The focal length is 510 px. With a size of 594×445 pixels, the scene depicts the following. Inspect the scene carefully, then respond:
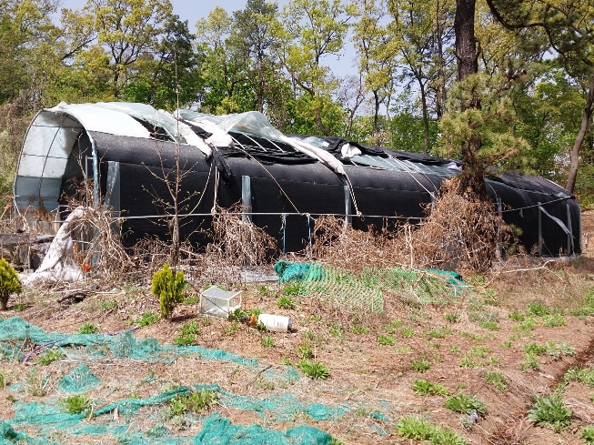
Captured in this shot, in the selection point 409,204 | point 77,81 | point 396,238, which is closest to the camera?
point 396,238

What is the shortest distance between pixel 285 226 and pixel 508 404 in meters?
6.93

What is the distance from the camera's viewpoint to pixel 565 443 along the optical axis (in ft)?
11.9

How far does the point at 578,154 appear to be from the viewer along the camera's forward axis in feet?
69.6

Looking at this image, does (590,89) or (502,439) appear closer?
(502,439)

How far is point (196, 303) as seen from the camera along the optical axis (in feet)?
24.6

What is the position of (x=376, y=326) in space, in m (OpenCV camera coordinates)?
(1.06, 1.38, 6.86)

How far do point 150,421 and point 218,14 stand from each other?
2982cm

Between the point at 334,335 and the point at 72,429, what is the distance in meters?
3.46

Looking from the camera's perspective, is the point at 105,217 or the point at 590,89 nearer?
the point at 105,217

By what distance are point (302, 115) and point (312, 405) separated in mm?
24329

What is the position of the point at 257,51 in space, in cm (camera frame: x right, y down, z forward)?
(-218, -954, 2872)

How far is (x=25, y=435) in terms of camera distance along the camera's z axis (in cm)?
340

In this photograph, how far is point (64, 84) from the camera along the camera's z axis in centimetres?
2642

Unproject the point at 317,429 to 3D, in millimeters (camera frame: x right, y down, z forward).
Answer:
(133, 1382, 3422)

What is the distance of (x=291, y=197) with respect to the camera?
1102 cm

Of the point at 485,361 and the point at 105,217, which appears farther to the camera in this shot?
the point at 105,217

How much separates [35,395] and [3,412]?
36cm

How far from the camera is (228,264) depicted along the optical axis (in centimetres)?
869

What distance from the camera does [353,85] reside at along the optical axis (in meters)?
28.9

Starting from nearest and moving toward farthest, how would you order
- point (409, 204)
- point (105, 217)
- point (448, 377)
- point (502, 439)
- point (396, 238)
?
point (502, 439)
point (448, 377)
point (105, 217)
point (396, 238)
point (409, 204)

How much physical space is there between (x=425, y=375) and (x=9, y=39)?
1169 inches

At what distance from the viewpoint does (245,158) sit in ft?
34.9
